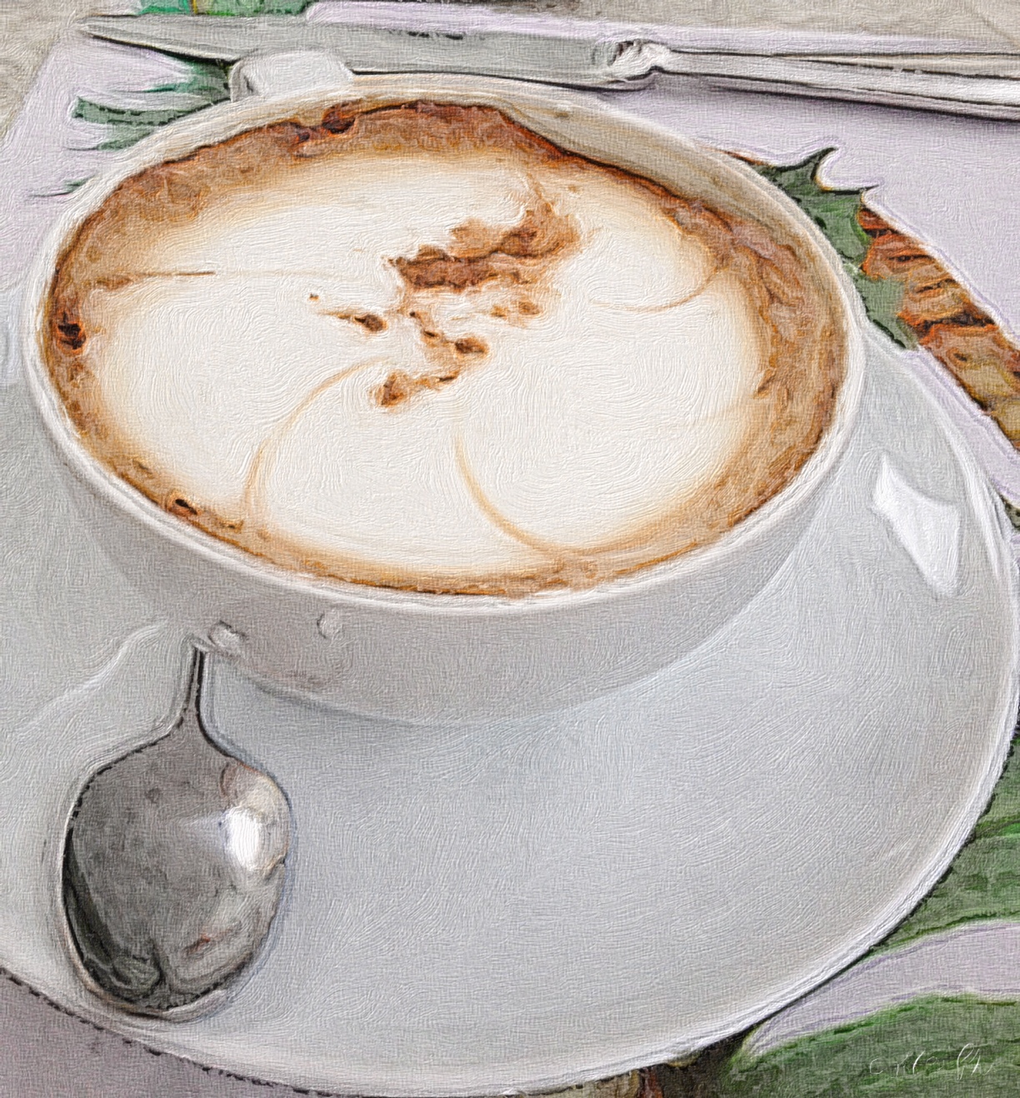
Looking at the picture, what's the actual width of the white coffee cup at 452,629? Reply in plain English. roughly 0.090 meters
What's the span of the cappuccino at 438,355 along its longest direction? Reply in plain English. I'd say 0.105 meters.
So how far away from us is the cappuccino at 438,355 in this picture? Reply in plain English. Maybe 0.240 meters.
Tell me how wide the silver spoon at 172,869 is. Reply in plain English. About 0.027 meters across.
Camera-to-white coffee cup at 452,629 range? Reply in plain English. It's about 0.201 meters away.
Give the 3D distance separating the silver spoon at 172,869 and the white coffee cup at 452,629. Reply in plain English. ~0.050 meters
